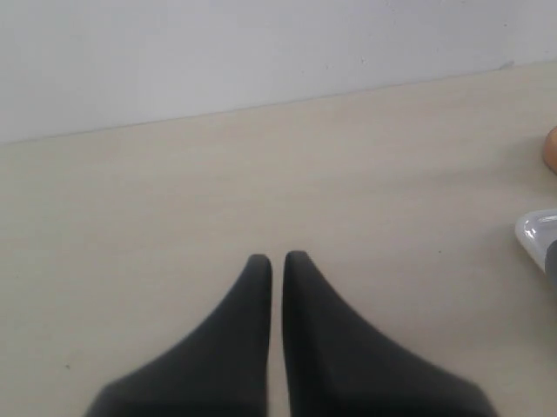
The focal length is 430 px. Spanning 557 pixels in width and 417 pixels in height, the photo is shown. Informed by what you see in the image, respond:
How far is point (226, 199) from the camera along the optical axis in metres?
0.480

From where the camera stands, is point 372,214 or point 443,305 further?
point 372,214

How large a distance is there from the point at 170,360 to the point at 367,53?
620 mm

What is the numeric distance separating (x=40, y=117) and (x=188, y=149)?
253 mm

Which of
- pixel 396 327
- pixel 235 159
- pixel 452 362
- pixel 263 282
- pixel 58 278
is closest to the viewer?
pixel 263 282

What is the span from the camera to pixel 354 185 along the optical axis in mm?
466

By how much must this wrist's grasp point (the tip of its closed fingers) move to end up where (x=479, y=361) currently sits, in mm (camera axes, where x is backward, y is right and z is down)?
(-166, 132, 82)

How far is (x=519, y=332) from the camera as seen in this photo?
0.299 metres

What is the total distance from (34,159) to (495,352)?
24.71 inches

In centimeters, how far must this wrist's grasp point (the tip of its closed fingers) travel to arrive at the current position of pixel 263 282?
2.5

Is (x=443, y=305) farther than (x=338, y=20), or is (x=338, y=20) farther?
(x=338, y=20)

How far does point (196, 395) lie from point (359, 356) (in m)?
0.026

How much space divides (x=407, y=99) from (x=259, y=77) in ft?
0.713

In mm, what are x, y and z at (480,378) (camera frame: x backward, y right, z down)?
(-277, 130, 121)

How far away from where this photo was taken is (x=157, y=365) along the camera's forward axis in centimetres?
6.3

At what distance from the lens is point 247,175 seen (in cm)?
51.4

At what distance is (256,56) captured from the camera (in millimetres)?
618

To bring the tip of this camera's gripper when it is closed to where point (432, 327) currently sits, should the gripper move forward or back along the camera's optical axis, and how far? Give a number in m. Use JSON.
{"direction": "forward", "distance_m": 0.192}

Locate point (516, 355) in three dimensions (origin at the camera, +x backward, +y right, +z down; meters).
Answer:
(-0.285, 0.158, 0.110)

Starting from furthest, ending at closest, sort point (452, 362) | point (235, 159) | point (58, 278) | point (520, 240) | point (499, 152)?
point (235, 159) → point (499, 152) → point (58, 278) → point (520, 240) → point (452, 362)

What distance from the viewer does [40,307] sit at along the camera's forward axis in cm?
38.6

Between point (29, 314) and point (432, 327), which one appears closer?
point (432, 327)

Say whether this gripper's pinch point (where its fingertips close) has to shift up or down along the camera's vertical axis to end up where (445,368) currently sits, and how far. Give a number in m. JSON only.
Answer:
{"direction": "down", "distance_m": 0.087}

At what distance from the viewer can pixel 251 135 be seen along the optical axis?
1.964ft

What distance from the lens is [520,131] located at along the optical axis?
0.505 m

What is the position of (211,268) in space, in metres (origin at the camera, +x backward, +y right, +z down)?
(-0.394, -0.060, 0.073)

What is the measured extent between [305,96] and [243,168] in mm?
196
